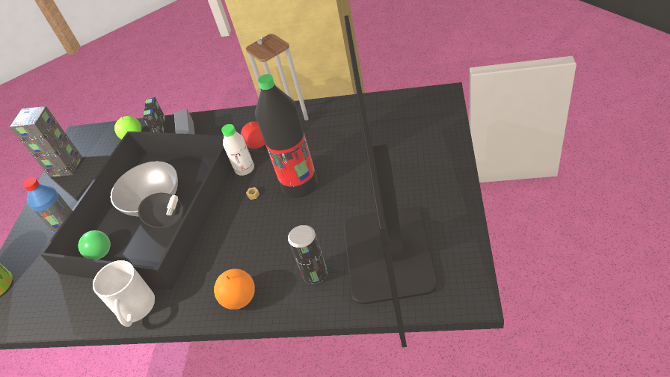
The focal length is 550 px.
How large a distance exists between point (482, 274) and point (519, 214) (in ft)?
3.635

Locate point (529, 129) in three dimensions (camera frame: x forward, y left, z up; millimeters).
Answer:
(2015, -706, 214)

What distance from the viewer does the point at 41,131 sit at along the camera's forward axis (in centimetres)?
138.8

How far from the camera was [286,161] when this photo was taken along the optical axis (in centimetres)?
120.7

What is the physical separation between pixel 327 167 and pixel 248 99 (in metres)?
1.661

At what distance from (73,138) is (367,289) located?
3.408 feet

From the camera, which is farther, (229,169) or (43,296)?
(229,169)

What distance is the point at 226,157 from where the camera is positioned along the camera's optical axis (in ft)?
4.479

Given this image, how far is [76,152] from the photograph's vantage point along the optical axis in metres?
1.522

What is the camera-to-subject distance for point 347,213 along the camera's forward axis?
1.237 m

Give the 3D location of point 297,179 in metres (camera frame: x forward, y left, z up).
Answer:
(1.252, 0.084, 0.019)

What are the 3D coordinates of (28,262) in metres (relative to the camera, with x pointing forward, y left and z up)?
(1.306, 0.722, -0.176)

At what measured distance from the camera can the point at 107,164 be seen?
1388 millimetres

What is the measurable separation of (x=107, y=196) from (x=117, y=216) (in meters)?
0.075

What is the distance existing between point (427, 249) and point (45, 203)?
0.870 metres

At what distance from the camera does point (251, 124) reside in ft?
4.609

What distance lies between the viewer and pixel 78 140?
5.253 feet

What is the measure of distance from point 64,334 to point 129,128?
0.591m

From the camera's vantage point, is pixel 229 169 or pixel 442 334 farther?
pixel 442 334

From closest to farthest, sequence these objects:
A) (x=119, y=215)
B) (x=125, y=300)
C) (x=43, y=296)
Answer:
(x=125, y=300) < (x=43, y=296) < (x=119, y=215)

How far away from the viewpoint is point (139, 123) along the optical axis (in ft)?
5.050

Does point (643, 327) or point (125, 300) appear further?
point (643, 327)

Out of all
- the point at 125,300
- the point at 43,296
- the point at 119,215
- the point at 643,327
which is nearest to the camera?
the point at 125,300
